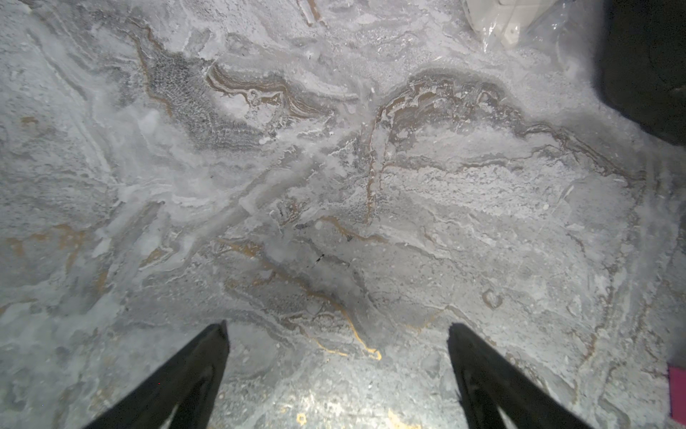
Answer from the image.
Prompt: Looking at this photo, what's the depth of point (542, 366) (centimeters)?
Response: Its depth is about 15.6 cm.

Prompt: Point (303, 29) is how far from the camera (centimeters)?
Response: It's roughly 17.6 cm from the lens.

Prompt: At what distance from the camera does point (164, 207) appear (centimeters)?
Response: The camera is 14.4 cm from point (164, 207).

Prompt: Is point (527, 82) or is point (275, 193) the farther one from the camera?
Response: Point (527, 82).

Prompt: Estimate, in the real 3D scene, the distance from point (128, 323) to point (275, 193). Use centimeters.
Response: Somewhere around 10.4 cm.

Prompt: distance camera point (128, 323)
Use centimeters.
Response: Roughly 13.2 cm.

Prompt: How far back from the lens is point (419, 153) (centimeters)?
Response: Around 17.1 cm.

